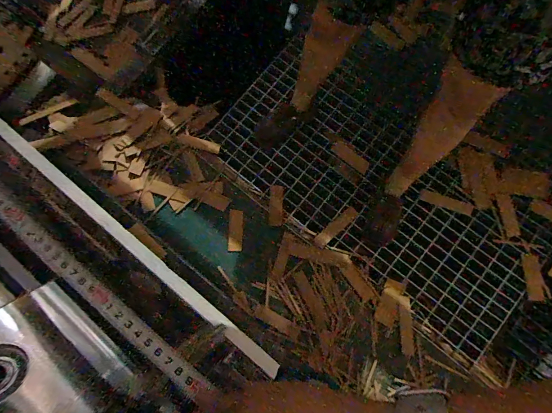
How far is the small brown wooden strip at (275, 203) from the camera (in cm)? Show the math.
Edges: (276, 185), (276, 226)
Physical size: about 13.8 cm
Size in pixels = 226 - 185 = 41 px
Focal length: about 330 px
Distance = focal length * physical size / size in pixels = 330 * 13.8 / 41 = 111.1 cm
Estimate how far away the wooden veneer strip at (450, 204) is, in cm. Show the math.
Edges: (420, 193), (472, 211)
Physical size: about 17.4 cm
Size in pixels = sqrt((472 - 420)^2 + (211 - 193)^2) = 55 px
Distance = focal length * physical size / size in pixels = 330 * 17.4 / 55 = 104.4 cm
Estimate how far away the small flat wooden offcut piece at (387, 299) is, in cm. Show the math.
Edges: (396, 280), (382, 324)
Physical size: about 13.7 cm
Size in pixels = sqrt((396 - 382)^2 + (324 - 280)^2) = 46 px
Distance = focal length * physical size / size in pixels = 330 * 13.7 / 46 = 98.3 cm
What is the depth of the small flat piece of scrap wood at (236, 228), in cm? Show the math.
Edges: (237, 209), (234, 251)
Physical size: about 13.8 cm
Size in pixels = sqrt((237 - 234)^2 + (251 - 209)^2) = 42 px
Distance = focal length * physical size / size in pixels = 330 * 13.8 / 42 = 108.4 cm
